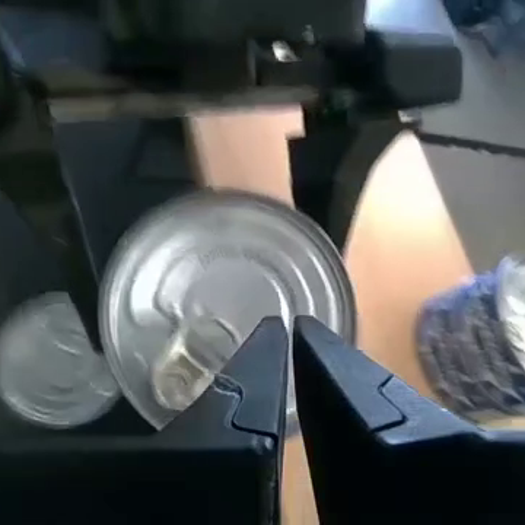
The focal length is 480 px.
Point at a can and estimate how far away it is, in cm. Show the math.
Location: (515, 343)
Opposite edges: (506, 258), (522, 414)
Size in the image = sqrt((522 - 506)^2 + (414 - 258)^2) = 157 px
Actual size ≈ 8.8 cm
Distance = focal length * actual size / size in the image = 480 * 8.8 / 157 = 26.9 cm
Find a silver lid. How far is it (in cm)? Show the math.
Location: (223, 261)
Opposite edges: (104, 342), (328, 239)
Size in the image = sqrt((328 - 104)^2 + (342 - 239)^2) = 247 px
Actual size ≈ 8.4 cm
Distance = focal length * actual size / size in the image = 480 * 8.4 / 247 = 16.3 cm
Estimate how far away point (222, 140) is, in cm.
29.1
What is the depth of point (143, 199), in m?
0.420
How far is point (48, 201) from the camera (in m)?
0.147
